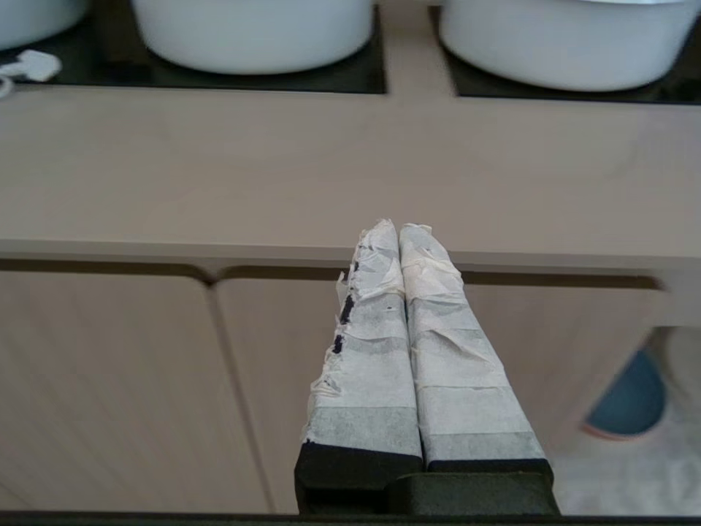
Operator: How far does the camera sit from the spot at column 528, row 93?
(A) 59.2cm
(B) 219.0cm
(C) 113.8cm
(D) 30.8cm
Robot: A
Operator: Please give distance of the spot at column 267, row 117 from the spot at column 528, row 93.
(A) 32.4cm
(B) 20.4cm
(C) 51.7cm
(D) 12.8cm
Robot: A
Operator: Need depth of the spot at column 267, row 117 from the camera.
(A) 30.5cm
(B) 93.5cm
(C) 53.4cm
Robot: C
Operator: What distance is the spot at column 65, row 294 from the camera at?
(A) 42.4cm
(B) 64.5cm
Robot: A
